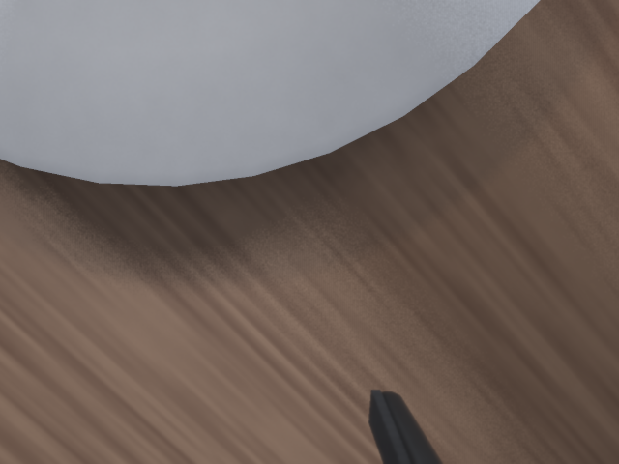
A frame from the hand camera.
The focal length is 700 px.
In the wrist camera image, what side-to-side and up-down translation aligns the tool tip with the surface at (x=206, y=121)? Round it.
That's 0.01 meters to the right and 0.03 meters up.

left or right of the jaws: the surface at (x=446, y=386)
Right, no doubt.

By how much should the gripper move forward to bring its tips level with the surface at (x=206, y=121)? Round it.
Approximately 0.07 meters.

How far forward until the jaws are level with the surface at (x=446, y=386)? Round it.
Still 0.08 meters.

